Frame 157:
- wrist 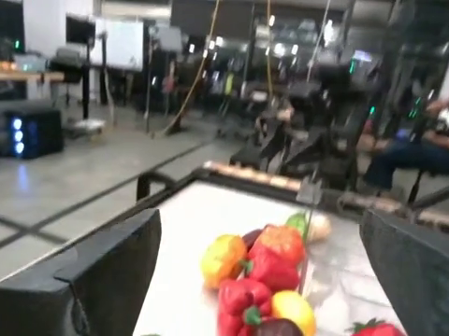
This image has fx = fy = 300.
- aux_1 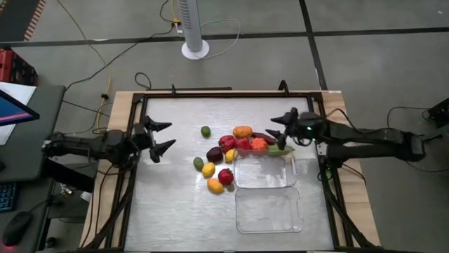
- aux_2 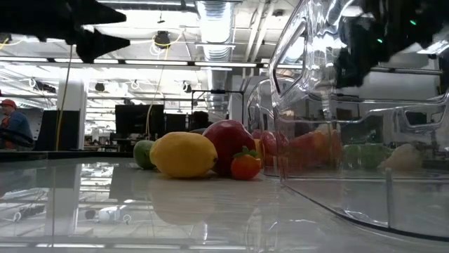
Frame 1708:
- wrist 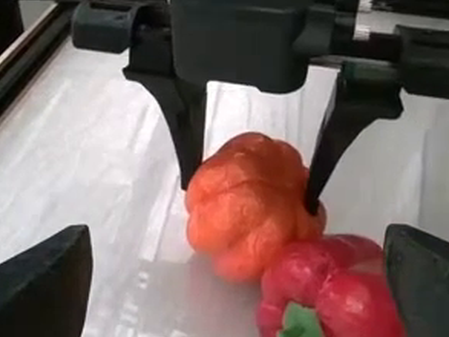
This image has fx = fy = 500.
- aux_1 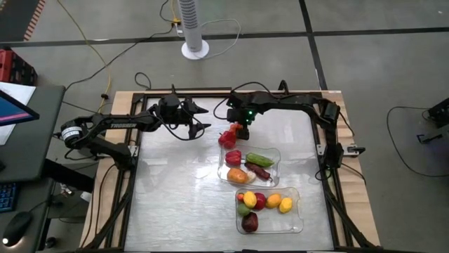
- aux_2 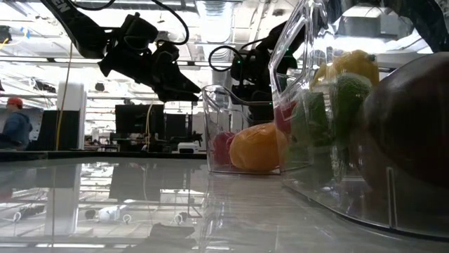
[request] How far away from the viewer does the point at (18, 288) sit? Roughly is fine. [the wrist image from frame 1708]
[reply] Approx. 7 cm
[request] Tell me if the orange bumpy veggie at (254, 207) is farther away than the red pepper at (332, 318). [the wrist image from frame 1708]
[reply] Yes
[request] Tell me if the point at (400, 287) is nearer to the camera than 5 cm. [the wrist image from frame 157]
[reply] No
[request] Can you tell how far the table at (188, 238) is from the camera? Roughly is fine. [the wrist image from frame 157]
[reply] Approx. 55 cm
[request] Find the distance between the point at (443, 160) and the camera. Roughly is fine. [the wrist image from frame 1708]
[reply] Approx. 37 cm
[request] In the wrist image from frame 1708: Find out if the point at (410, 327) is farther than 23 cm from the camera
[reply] No
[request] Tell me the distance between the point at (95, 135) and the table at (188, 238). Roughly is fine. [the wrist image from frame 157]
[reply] Approx. 401 cm
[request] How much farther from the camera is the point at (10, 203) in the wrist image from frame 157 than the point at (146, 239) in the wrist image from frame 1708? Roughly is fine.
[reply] 195 cm
